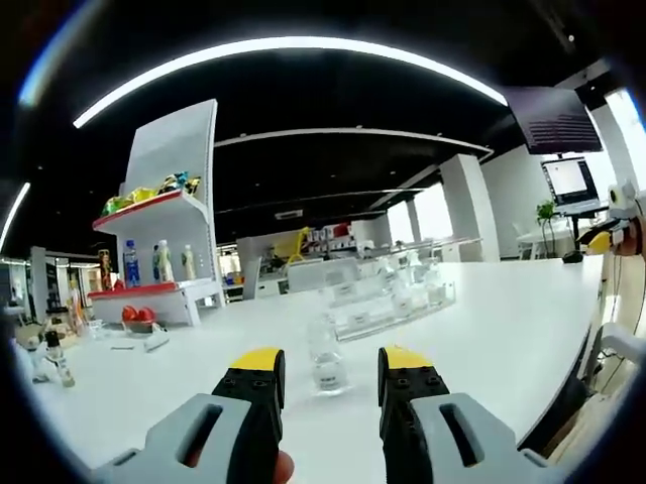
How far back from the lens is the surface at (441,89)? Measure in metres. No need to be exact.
2.06 metres.
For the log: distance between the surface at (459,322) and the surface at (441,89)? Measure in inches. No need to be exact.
I get 124 inches.
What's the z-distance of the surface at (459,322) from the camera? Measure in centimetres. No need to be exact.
Its depth is about 35 centimetres.
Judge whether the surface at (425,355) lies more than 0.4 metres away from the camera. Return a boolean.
false
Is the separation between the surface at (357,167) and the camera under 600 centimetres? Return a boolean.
true
